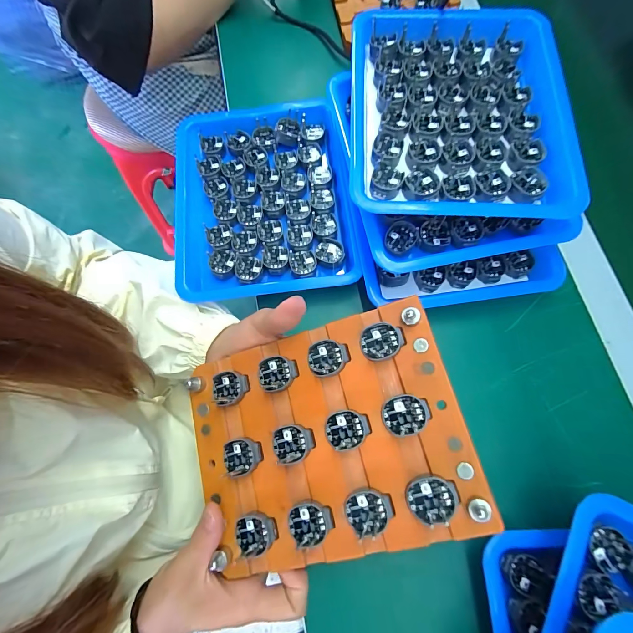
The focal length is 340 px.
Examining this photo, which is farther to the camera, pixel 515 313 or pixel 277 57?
pixel 277 57

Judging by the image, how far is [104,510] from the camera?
23.3 cm

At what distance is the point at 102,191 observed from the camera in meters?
1.185

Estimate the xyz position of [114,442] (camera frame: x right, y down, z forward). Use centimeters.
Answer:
(-15.2, 9.5, 25.3)

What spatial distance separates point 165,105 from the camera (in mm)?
606

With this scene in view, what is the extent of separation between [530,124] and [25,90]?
1769 mm

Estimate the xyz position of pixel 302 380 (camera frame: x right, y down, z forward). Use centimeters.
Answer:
(-1.1, 4.7, 24.7)

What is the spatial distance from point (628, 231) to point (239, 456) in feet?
5.722

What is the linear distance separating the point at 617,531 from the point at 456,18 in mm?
422

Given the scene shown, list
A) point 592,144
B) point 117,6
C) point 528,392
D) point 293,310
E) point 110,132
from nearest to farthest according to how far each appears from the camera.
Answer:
point 293,310
point 528,392
point 117,6
point 110,132
point 592,144

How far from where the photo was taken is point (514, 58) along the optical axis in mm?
303

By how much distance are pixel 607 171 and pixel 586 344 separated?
1.428 meters

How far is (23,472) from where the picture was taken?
20.3 centimetres

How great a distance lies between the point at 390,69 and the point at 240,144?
6.53 inches

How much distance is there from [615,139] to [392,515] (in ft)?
5.317

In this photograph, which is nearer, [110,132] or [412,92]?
[412,92]

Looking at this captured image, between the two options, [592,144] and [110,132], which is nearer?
[110,132]

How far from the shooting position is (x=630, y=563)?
0.214 m

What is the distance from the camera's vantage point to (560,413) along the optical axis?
0.921 feet

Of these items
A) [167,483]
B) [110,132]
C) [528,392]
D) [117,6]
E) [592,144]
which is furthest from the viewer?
[592,144]

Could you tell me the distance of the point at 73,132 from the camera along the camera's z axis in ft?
4.066

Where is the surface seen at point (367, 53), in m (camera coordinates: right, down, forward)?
(0.049, -0.252, 0.323)

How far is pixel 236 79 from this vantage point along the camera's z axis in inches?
17.65
